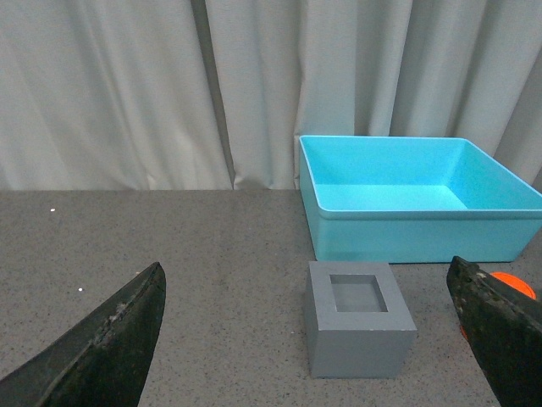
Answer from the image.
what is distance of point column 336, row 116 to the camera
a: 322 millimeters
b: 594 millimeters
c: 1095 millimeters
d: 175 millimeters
b
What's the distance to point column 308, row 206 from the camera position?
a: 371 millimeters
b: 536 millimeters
b
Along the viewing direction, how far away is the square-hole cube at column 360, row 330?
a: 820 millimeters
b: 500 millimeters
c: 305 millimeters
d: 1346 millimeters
c
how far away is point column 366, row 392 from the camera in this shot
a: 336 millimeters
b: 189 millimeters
a
